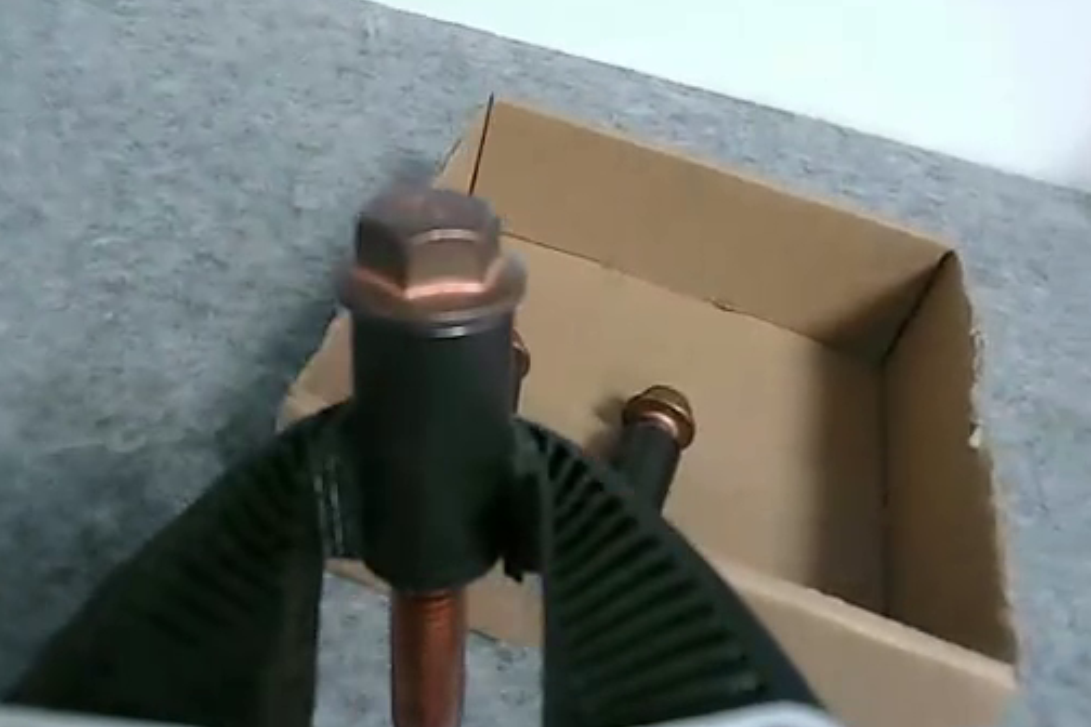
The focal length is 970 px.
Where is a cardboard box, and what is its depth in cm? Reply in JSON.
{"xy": [810, 323], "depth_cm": 32.2}
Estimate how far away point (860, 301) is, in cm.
31.2
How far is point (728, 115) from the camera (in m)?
0.441
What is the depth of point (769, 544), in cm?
25.7
